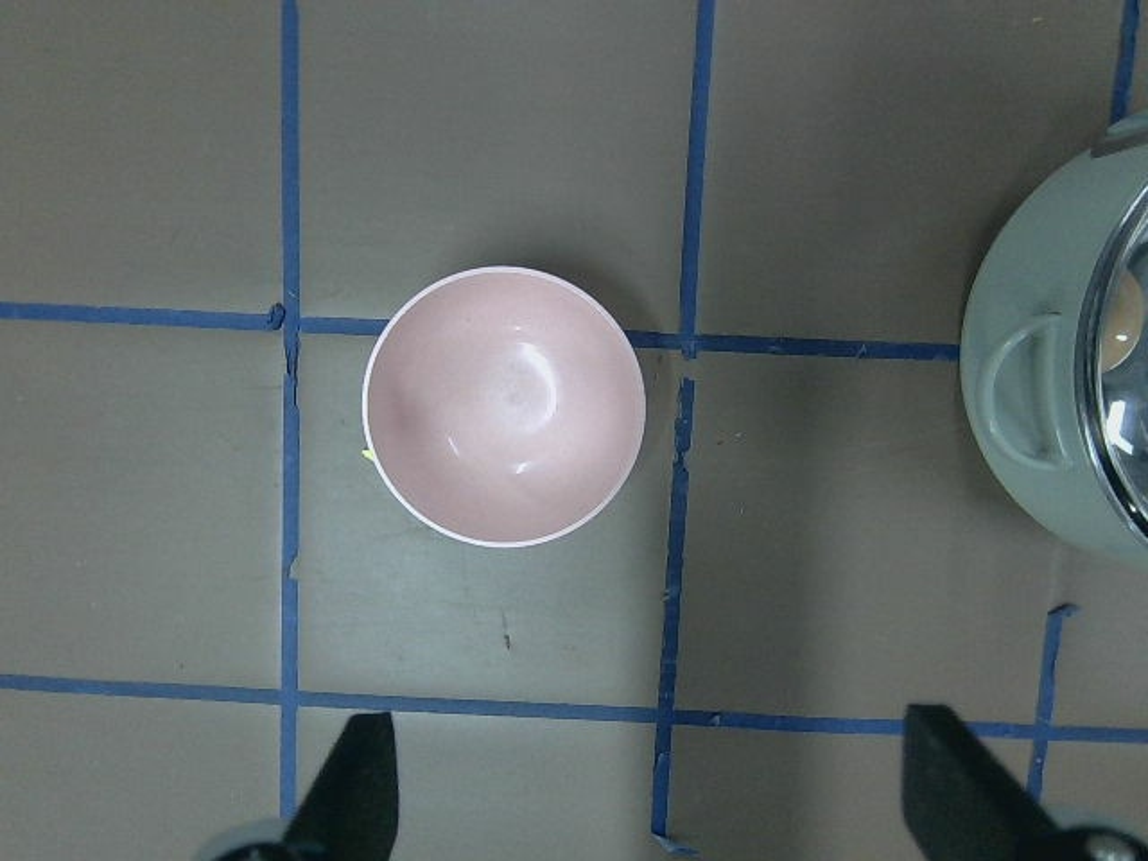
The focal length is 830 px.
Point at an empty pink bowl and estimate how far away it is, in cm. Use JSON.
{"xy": [506, 406], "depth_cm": 49.9}
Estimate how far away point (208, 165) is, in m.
0.490
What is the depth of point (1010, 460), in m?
0.443
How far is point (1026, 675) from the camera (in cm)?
52.4
